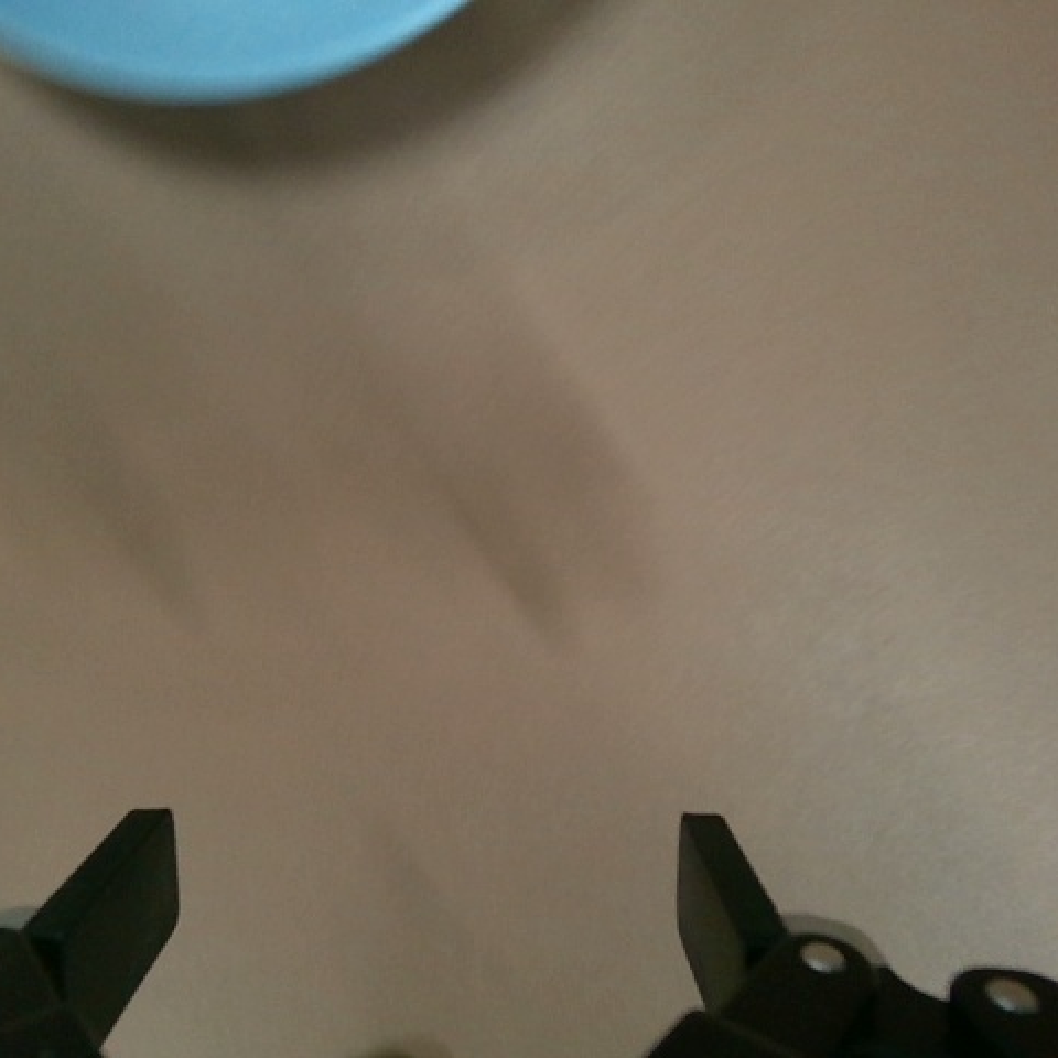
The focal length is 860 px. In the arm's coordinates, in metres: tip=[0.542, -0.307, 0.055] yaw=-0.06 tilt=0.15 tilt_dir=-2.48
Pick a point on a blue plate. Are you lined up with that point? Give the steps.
Blue plate: pixel (133, 49)
Going straight down, the gripper lands at: (467, 731)
Offset right in the image ≈ -0.064 m
Offset up in the image ≈ 0.160 m
Image right, in the arm's axes = (cos(yaw), sin(yaw)) = (cos(-0.06), sin(-0.06)) = (0.998, -0.060)
Image up, in the arm's axes = (-sin(yaw), cos(yaw)) = (0.060, 0.998)
Move = offset right × image right + offset up × image up = -0.064 × (0.998, -0.060) + 0.160 × (0.060, 0.998) = (-0.054, 0.164) m
Target = tip + move = (0.542, -0.307) + (-0.054, 0.164) = (0.488, -0.143) m
Length of the move = √((-0.054)² + 0.164²) = 0.173 m
Lined up (within 0.02 m)? 0.173 ≥ 0.02, so no
